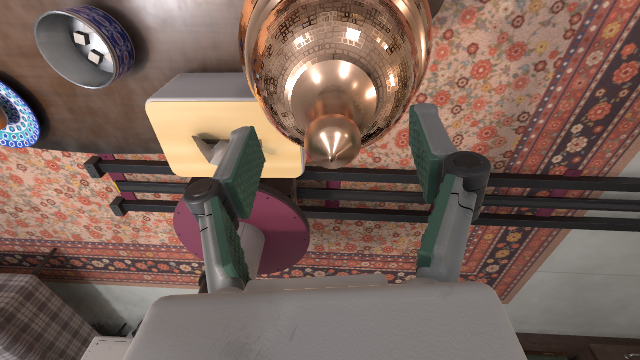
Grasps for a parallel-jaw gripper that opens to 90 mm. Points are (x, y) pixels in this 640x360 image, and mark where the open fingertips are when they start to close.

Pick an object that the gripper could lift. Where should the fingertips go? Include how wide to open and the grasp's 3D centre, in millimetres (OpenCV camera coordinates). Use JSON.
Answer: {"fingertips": [[109, 57], [140, 78]], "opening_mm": 47, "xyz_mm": [-301, -172, 444]}

